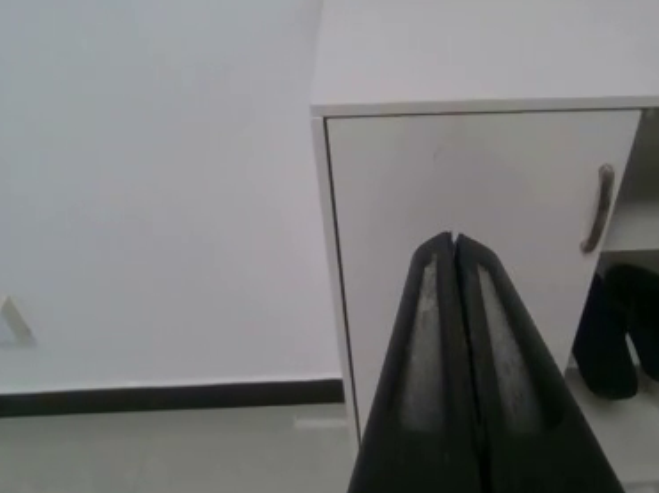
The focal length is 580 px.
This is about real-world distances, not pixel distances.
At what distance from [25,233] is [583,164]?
2.403 ft

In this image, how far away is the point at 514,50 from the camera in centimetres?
43.9

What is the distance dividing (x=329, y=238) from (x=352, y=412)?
0.25 meters

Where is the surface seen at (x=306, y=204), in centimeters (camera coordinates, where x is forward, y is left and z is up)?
(79.0, 2.7, 5.5)

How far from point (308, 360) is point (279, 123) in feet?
1.47

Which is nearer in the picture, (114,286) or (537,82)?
(537,82)

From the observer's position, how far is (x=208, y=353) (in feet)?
3.29

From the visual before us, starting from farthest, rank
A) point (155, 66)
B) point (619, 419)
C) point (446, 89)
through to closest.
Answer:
1. point (619, 419)
2. point (155, 66)
3. point (446, 89)

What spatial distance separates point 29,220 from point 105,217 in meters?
0.10

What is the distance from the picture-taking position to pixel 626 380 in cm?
66.3

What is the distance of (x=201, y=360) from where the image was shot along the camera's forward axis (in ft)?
3.33

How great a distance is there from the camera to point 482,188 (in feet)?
1.46

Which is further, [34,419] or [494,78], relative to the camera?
[34,419]

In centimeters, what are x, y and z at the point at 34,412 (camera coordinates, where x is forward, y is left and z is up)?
(110.7, 52.1, -29.9)

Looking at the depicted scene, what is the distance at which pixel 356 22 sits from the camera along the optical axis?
1.680 ft

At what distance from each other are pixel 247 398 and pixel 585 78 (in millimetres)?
829

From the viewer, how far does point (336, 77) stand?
429 millimetres

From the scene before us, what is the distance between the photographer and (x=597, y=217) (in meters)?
0.45

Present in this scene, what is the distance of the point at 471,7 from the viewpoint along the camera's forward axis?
1.708ft

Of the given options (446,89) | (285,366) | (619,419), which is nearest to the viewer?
(446,89)

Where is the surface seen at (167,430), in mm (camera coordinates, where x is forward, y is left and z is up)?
(1065, 281, -326)

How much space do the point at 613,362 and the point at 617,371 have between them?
1.3 centimetres

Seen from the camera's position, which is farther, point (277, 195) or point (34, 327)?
point (34, 327)
